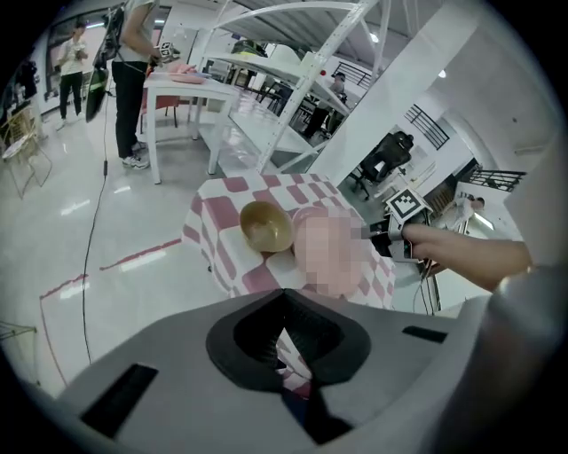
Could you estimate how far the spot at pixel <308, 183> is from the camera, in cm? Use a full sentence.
Looking through the camera, the spot at pixel <308, 183> is about 53.5 centimetres away.
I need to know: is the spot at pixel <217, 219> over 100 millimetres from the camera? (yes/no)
yes
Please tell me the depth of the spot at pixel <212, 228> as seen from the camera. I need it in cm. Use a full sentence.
The distance from the camera to the spot at pixel <212, 228> is 26.0 centimetres.
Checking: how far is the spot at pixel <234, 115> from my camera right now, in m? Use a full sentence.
The range from the camera to the spot at pixel <234, 115> is 0.776 metres.
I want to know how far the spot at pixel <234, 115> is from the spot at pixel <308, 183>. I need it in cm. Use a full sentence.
The spot at pixel <234, 115> and the spot at pixel <308, 183> are 80.0 centimetres apart.
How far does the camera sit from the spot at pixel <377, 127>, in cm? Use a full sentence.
From the viewpoint of this photo, the spot at pixel <377, 127> is 63.4 centimetres away.
